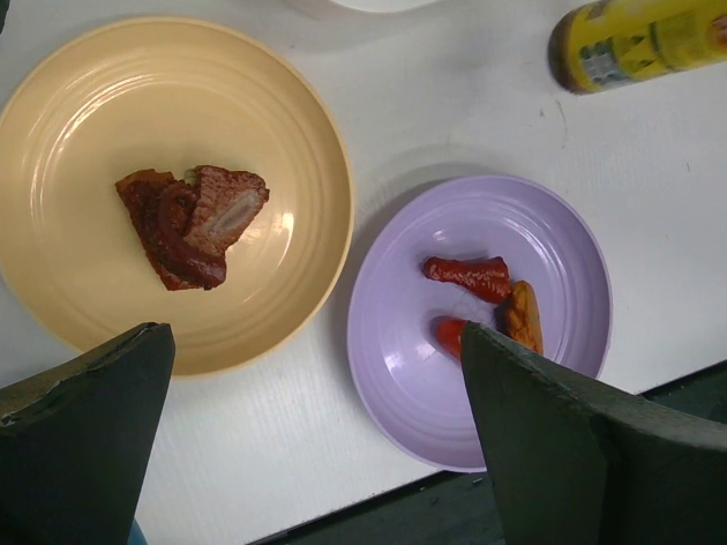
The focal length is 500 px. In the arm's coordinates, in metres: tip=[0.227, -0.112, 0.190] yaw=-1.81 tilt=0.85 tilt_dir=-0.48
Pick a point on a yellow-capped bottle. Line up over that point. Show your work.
Yellow-capped bottle: pixel (641, 36)
Spot straight below the gripper: (247, 288)
Gap right in the picture ~ 0.227 m
Gap up in the picture ~ 0.151 m
Picture right, in the arm's axes = (cos(yaw), sin(yaw)) = (cos(-1.81), sin(-1.81)) = (-0.237, -0.972)
Picture up, in the arm's axes = (-sin(yaw), cos(yaw)) = (0.972, -0.237)
Move = gap right * picture right + gap up * picture up = 0.227 * (-0.237, -0.972) + 0.151 * (0.972, -0.237) = (0.093, -0.256) m
New position = tip + move = (0.227, -0.112) + (0.093, -0.256) = (0.320, -0.368) m
Length of the move = sqrt(0.093**2 + (-0.256)**2) = 0.272 m
Lined up already (within 0.02 m)? 0.272 >= 0.02, so no
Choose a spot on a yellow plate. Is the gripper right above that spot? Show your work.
Yellow plate: pixel (164, 95)
Spot straight below the gripper: (247, 288)
Gap right in the picture ~ -0.047 m
Gap up in the picture ~ 0.114 m
Picture right, in the arm's axes = (cos(yaw), sin(yaw)) = (cos(-1.81), sin(-1.81)) = (-0.237, -0.972)
Picture up, in the arm's axes = (-sin(yaw), cos(yaw)) = (0.972, -0.237)
Move = gap right * picture right + gap up * picture up = -0.047 * (-0.237, -0.972) + 0.114 * (0.972, -0.237) = (0.122, 0.019) m
New position = tip + move = (0.227, -0.112) + (0.122, 0.019) = (0.349, -0.093) m
Length of the move = sqrt(0.122**2 + 0.019**2) = 0.123 m
Lined up (within 0.02 m)? 0.123 >= 0.02, so no
